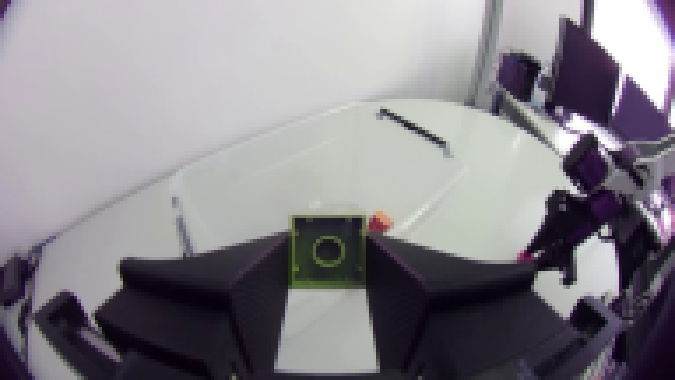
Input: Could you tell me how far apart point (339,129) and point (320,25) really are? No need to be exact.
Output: 0.36 m.
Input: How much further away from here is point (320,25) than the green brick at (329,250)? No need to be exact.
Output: 0.41 m.
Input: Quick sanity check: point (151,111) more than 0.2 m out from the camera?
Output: Yes.
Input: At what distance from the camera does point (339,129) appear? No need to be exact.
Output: 0.33 m.
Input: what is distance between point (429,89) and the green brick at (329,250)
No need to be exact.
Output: 1.06 m.
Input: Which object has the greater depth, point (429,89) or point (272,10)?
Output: Point (429,89).
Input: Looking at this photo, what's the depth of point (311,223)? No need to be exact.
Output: 0.10 m.
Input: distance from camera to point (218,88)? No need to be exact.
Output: 0.46 m.
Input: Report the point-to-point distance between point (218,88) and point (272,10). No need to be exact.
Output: 0.21 m.
